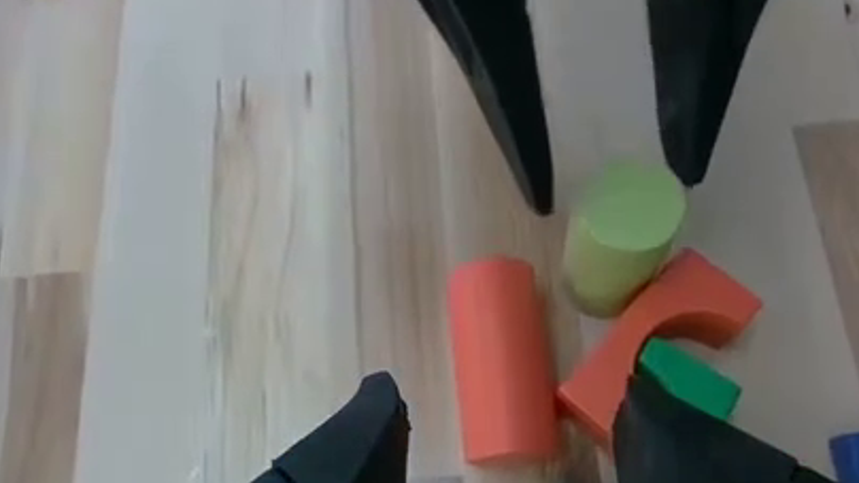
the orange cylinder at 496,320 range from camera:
21 centimeters
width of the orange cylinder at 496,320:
3 centimeters
